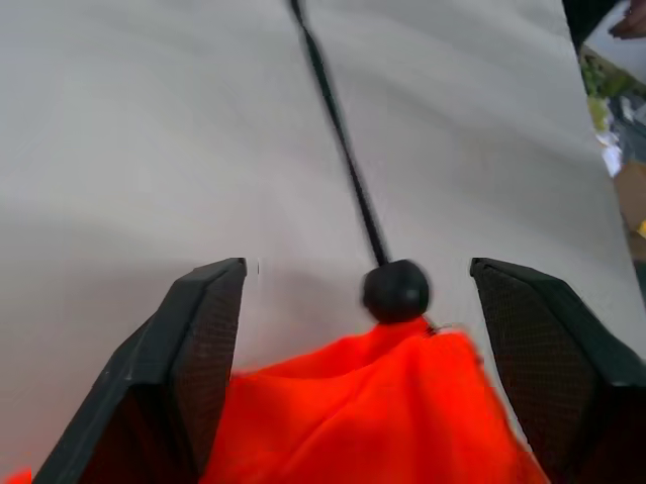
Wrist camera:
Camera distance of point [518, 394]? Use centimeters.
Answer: 8 centimeters
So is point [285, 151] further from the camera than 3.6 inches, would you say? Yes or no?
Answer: Yes
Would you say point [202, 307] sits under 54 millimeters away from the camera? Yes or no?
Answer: No
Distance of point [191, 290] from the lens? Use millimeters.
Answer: 74 millimeters
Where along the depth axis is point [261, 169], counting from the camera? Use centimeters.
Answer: 16 centimeters
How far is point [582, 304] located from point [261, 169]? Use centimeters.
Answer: 12 centimeters
